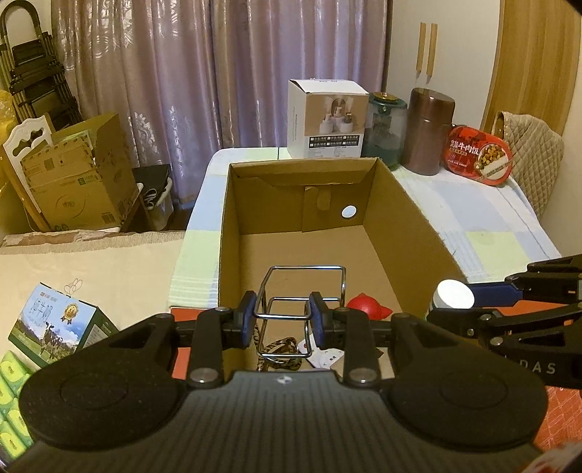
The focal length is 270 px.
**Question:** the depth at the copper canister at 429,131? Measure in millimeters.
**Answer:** ~521 mm.

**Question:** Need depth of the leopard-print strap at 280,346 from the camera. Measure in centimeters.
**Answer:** ~29.0 cm.

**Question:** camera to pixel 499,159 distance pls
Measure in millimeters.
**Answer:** ~522 mm.

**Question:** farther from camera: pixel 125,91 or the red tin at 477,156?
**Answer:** Pixel 125,91.

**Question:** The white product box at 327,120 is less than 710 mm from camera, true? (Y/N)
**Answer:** Y.

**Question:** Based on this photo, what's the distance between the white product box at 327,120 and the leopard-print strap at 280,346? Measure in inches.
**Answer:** ~15.9 in.

